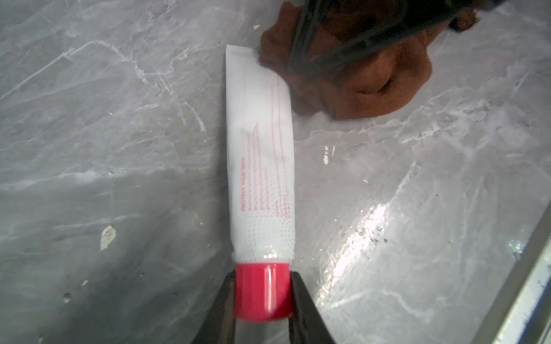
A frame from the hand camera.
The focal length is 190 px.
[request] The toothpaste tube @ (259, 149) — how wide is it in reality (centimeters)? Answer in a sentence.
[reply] For the toothpaste tube @ (259, 149), the width is 3.8 cm.
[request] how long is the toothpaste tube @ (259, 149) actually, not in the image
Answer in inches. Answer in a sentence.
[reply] The object referred to as the toothpaste tube @ (259, 149) is roughly 5.7 in long.
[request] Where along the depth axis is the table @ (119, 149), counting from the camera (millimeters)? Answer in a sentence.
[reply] Looking through the camera, the table @ (119, 149) is about 132 mm away.
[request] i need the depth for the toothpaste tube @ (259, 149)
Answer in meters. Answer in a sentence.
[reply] The toothpaste tube @ (259, 149) appears at a camera distance of 0.113 m.
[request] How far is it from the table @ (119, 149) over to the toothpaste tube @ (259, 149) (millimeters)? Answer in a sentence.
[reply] The table @ (119, 149) and the toothpaste tube @ (259, 149) sit about 99 mm from each other.
